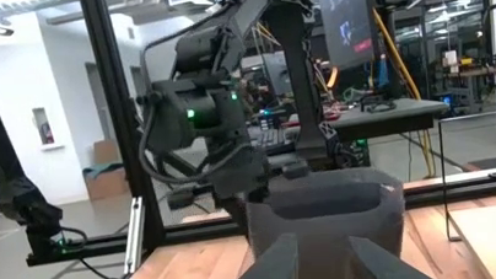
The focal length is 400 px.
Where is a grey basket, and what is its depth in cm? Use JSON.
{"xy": [330, 207], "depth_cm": 52.0}
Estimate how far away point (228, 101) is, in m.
0.476
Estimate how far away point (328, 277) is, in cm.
48.9
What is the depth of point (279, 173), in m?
0.531
